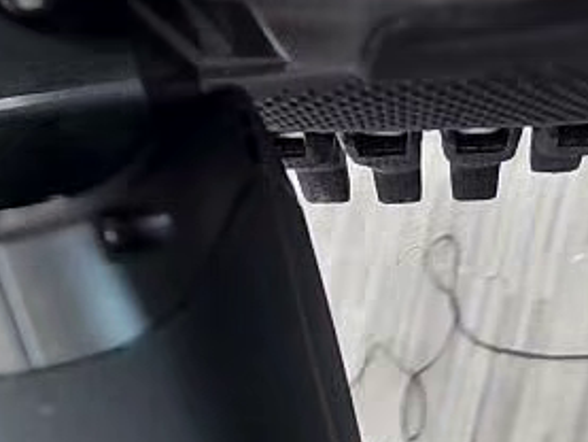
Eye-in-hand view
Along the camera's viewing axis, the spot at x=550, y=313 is 109.1 cm out.
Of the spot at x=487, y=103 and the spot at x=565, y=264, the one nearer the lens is the spot at x=487, y=103.
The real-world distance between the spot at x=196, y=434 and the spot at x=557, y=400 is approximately 109.7 cm.
